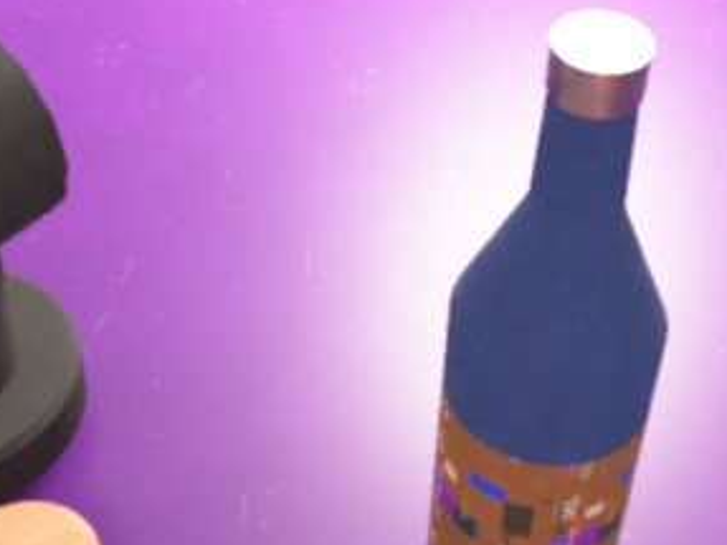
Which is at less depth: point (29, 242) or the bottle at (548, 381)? bottle at (548, 381)
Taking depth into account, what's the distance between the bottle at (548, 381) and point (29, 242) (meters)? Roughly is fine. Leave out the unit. 0.40
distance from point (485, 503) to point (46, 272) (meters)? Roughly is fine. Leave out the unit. 0.33
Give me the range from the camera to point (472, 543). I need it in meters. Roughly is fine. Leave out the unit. 0.53
